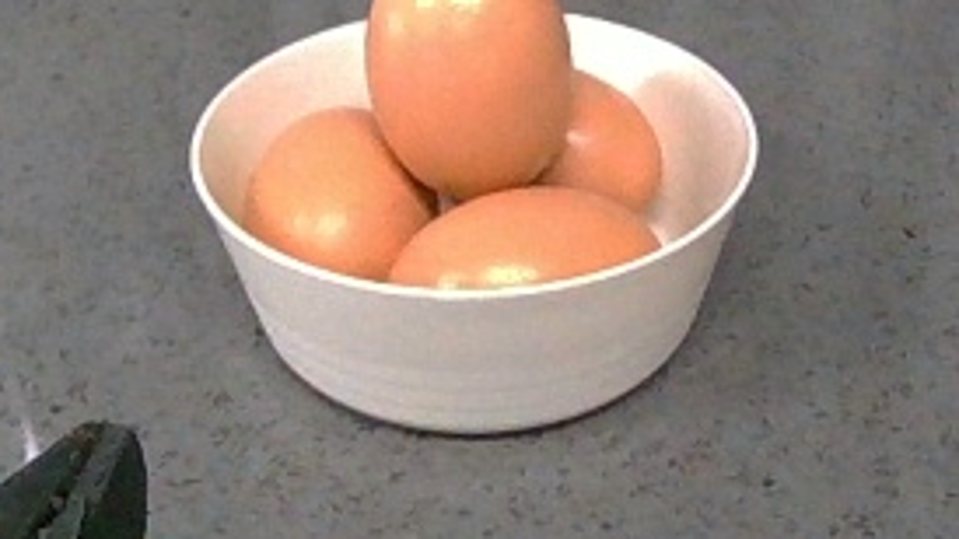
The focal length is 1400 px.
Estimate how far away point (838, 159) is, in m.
0.38
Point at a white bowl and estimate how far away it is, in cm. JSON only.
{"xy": [519, 358], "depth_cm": 26.0}
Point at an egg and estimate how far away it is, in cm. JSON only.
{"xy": [467, 50], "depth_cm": 28.1}
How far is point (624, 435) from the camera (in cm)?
28.3
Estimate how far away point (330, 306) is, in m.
0.26
